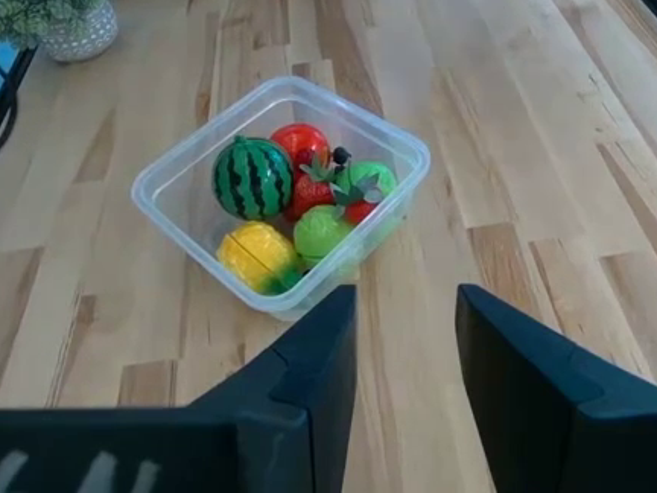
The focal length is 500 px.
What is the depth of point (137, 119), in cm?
53.1
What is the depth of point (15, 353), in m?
0.369
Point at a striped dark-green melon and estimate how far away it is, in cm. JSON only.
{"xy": [251, 180], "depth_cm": 36.8}
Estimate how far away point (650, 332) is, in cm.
34.4
